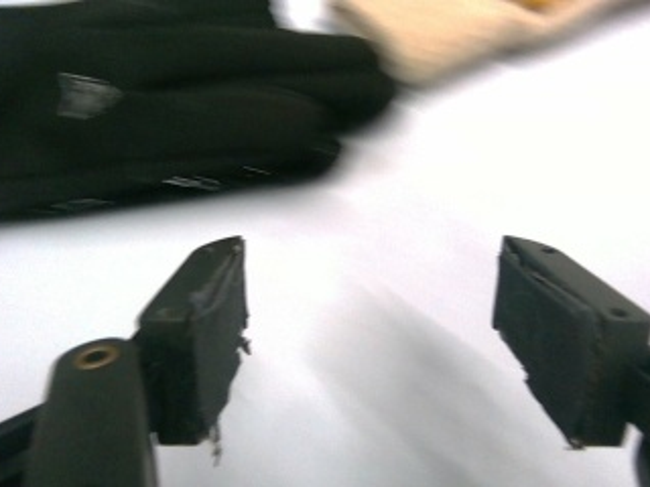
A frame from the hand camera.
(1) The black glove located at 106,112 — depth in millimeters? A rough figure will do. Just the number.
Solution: 143
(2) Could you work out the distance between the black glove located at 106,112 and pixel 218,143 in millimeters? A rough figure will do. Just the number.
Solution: 37
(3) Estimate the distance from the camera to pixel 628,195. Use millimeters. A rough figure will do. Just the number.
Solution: 154
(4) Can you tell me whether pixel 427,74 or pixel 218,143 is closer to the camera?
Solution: pixel 218,143
